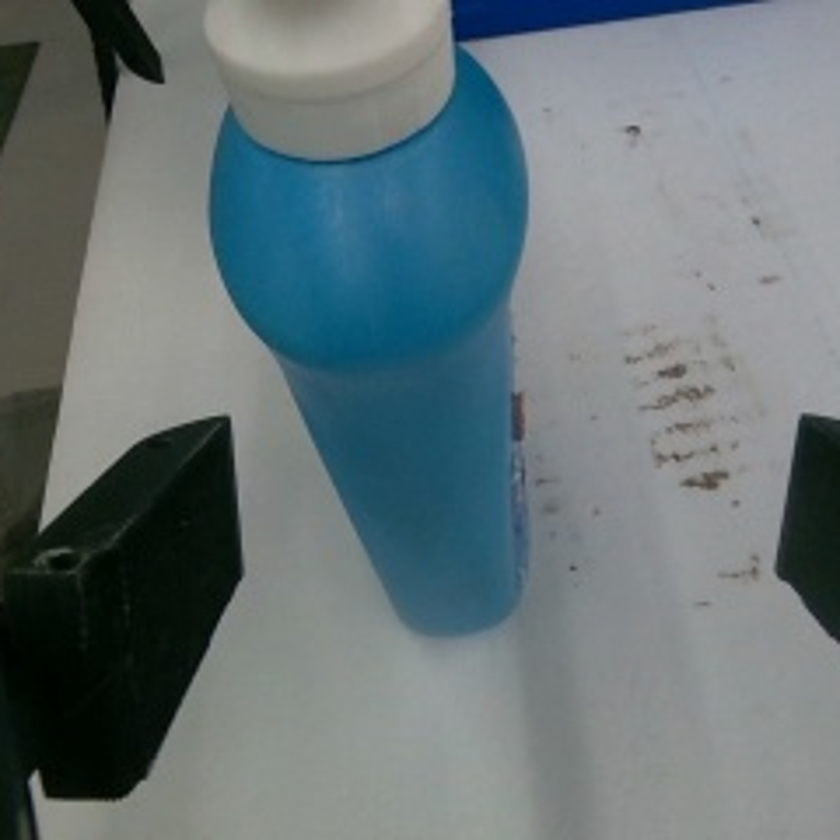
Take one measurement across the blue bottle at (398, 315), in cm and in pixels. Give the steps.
Real size ≈ 4.1 cm
Edge pixels: (242, 321), (508, 312)
Apparent size = √((508 − 242)² + (321 − 312)²) = 266 px
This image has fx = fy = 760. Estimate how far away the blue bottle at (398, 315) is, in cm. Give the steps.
Distance = focal length × real size / apparent size = 760 × 4.1 / 266 = 11.7 cm
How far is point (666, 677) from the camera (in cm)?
22.9
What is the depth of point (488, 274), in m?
0.11
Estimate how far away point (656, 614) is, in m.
0.24
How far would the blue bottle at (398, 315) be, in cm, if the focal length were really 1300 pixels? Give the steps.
Distance = focal length × real size / apparent size = 1300 × 4.1 / 266 = 20.0 cm
